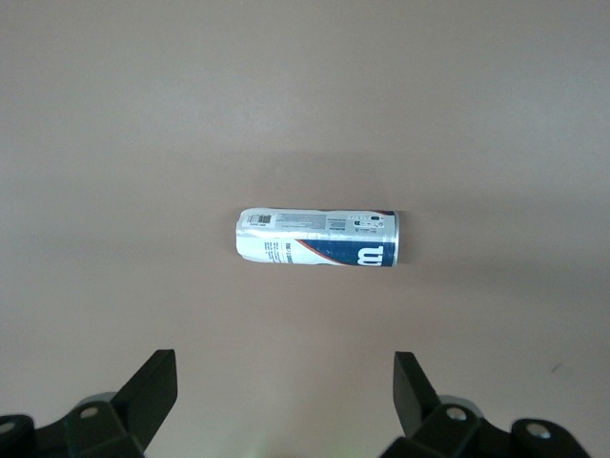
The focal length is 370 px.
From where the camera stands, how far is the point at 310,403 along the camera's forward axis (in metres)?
0.607

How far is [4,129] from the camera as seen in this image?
1.866 feet

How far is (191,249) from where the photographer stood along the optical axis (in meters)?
0.573

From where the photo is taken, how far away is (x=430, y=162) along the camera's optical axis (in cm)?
50.0

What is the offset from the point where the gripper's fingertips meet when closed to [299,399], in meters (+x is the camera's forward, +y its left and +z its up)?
(0.443, 0.003, -0.212)

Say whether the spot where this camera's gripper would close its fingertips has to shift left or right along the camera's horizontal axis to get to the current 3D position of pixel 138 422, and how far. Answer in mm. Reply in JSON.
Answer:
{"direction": "left", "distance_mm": 45}

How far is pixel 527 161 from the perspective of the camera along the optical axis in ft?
1.586

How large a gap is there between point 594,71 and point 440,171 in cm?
21.2

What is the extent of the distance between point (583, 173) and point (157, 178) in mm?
592

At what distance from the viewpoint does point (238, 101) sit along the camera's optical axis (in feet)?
1.690

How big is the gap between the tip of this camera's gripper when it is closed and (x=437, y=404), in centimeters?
7.1

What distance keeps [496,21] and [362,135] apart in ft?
0.688

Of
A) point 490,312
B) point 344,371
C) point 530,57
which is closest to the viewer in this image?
point 530,57

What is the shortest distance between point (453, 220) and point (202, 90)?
1.298ft

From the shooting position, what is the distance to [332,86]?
19.48 inches

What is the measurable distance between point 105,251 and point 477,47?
0.616 metres

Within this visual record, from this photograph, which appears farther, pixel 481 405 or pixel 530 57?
pixel 481 405

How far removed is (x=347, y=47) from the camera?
481 mm

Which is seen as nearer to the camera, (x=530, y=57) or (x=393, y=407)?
(x=530, y=57)

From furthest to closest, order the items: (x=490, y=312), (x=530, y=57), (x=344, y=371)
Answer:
(x=344, y=371)
(x=490, y=312)
(x=530, y=57)

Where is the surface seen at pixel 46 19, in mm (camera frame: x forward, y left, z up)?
(524, 373, 304)

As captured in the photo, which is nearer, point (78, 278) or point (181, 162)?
point (181, 162)

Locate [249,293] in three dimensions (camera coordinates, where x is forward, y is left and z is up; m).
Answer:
(0.578, 0.092, -0.094)

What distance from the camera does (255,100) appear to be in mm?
512

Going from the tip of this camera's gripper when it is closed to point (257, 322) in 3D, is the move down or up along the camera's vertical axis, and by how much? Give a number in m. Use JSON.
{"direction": "down", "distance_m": 0.079}

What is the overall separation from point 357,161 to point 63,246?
1.622ft

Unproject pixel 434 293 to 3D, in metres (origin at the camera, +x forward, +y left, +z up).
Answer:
(0.539, -0.184, -0.088)
